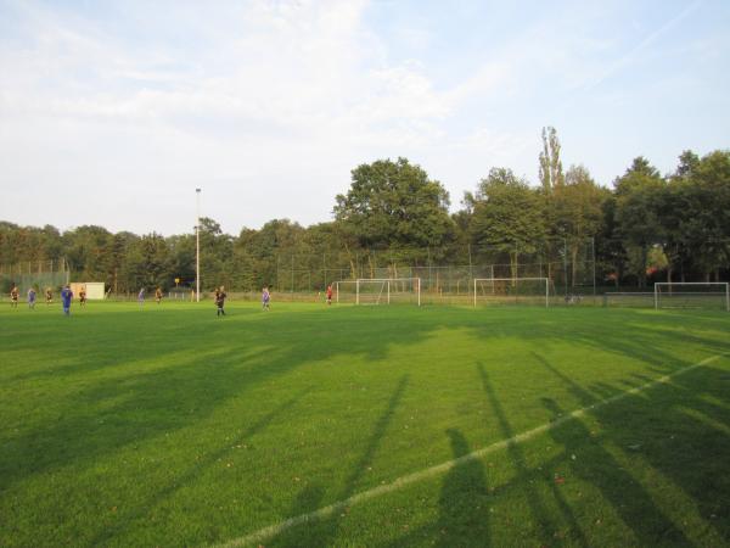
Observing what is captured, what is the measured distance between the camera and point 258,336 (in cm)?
1784

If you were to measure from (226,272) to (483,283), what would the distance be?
3247cm

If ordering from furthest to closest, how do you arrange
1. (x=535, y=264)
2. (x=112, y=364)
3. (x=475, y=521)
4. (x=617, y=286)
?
(x=617, y=286) → (x=535, y=264) → (x=112, y=364) → (x=475, y=521)

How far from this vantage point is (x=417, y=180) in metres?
72.1

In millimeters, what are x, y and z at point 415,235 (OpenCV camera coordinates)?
(6572, -4989, 70312)

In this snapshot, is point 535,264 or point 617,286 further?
point 617,286

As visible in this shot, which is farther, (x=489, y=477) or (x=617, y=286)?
(x=617, y=286)

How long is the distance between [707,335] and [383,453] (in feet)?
51.1

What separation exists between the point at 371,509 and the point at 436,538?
65cm

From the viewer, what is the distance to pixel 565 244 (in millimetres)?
44719

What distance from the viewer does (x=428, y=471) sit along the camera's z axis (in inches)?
202

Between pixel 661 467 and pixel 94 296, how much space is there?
7347 centimetres

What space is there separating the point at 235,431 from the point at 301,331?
13.1 metres

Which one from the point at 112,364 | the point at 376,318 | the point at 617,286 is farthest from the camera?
the point at 617,286

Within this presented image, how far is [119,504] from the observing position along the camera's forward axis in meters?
4.47

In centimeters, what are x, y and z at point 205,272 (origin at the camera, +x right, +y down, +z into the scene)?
(-1997, -23, 6744)

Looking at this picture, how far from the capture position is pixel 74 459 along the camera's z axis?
18.2ft

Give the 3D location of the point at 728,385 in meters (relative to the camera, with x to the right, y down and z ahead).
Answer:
(6.11, 1.87, 9.09)

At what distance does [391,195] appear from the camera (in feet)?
234

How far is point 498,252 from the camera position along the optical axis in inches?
1925

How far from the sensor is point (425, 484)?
15.8 ft

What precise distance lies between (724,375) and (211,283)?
202 feet

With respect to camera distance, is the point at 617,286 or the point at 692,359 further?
the point at 617,286
